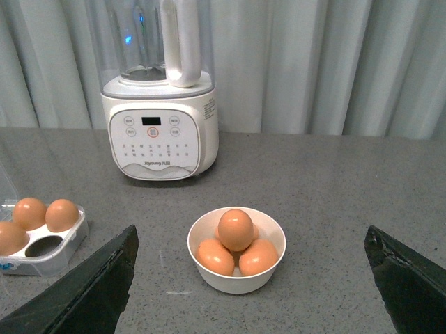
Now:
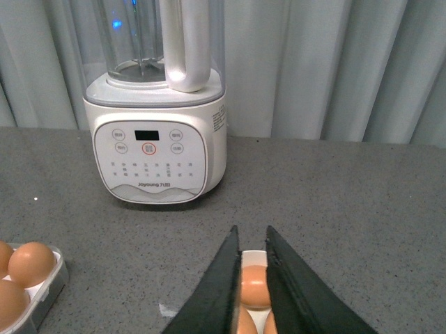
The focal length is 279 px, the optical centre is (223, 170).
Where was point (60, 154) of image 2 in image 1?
[78, 148]
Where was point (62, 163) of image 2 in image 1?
[79, 154]
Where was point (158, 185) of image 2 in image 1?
[160, 163]
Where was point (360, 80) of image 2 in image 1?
[336, 81]
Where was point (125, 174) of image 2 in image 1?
[134, 154]
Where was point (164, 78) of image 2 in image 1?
[165, 78]
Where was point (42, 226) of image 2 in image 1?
[65, 199]
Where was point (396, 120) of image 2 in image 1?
[371, 116]
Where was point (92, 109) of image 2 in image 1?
[108, 101]
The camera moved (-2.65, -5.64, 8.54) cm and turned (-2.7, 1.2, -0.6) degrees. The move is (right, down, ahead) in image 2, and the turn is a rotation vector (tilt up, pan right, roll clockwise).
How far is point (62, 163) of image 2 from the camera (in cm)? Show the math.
In image 1: (79, 154)
Lens distortion: small
With the camera's turn undone = (79, 154) rotated by (2.7, -1.2, 0.6) degrees = (71, 139)
Disparity in y = 139 - 163 = -24 px
Pixels from centre = 139 - 170 = -31 px
Depth = (focal length * move down - pixels from centre * move ahead) / disparity = (279 * (-5.64) - (-31) * 8.54) / (-24) = (-1573.56 - (-264.74)) / (-24) = -1308.82 / (-24) = 54.5 cm
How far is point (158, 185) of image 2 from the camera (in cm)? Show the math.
In image 1: (160, 163)
Lens distortion: small
With the camera's turn undone = (160, 163) rotated by (2.7, -1.2, 0.6) degrees = (154, 149)
Disparity in y = 149 - 185 = -36 px
Pixels from centre = 149 - 170 = -21 px
Depth = (focal length * move down - pixels from centre * move ahead) / disparity = (279 * (-5.64) - (-21) * 8.54) / (-36) = (-1573.56 - (-179.34)) / (-36) = -1394.22 / (-36) = 38.7 cm
